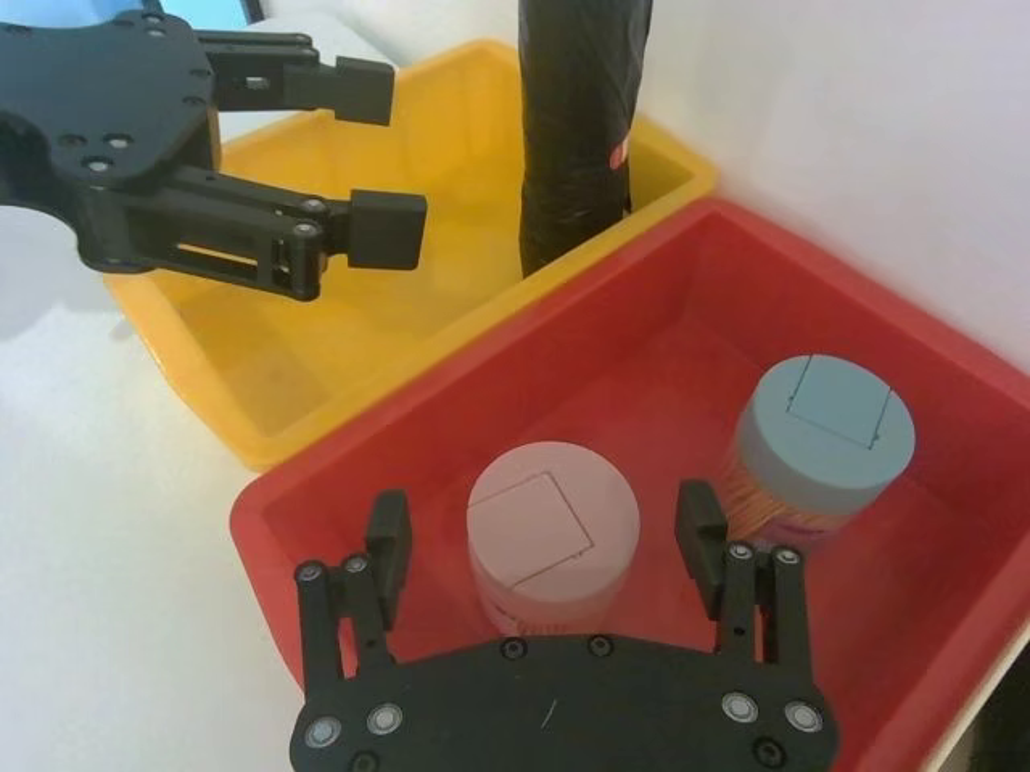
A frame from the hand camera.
Operator: How wide should I open the fingers to get around the pink-lidded jar at x=551, y=533?
Robot: 4.8cm
Operator: How far apart, point to point, are the red bin at x=324, y=484 and the blue-lidded jar at x=824, y=443?
Robot: 16.0cm
Operator: So which is further, the red bin or the pink-lidded jar at x=551, y=533?
Robot: the red bin
Operator: If I'm looking through this camera, how far away is the blue-lidded jar at x=824, y=443?
Robot: 19.2cm
